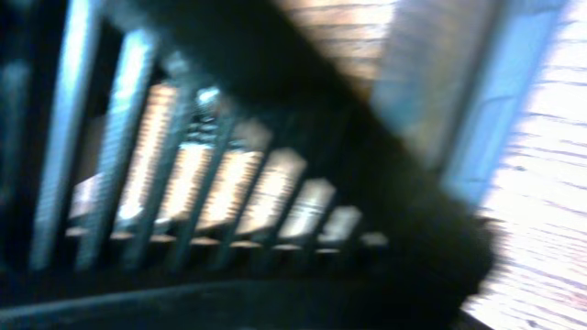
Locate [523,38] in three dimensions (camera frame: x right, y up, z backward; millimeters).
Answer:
(85, 46, -108)

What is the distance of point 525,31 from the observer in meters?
0.107

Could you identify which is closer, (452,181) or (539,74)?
(539,74)

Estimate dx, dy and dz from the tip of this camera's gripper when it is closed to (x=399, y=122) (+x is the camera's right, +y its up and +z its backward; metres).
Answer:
(0.049, 0.053, -0.037)

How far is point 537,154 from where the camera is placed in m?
0.115

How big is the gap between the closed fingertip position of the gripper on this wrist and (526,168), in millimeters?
102

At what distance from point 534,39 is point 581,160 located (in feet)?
0.159

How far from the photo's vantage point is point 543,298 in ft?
0.415

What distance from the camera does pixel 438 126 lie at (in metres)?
0.127

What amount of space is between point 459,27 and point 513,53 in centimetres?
2.1

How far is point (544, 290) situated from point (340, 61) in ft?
0.434

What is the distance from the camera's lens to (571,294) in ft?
0.400

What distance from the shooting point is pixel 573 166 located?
0.366 ft

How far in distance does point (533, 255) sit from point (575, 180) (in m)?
0.035

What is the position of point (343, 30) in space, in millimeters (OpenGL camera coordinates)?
(23, 59, -132)

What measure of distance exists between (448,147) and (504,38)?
45 millimetres

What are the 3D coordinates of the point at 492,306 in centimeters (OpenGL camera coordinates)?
(9.3, -6.6, -13.6)

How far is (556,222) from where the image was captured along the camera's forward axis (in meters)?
0.118

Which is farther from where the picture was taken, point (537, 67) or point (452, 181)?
point (452, 181)

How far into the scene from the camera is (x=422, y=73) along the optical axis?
124mm

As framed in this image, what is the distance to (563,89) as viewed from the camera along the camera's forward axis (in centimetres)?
10.7
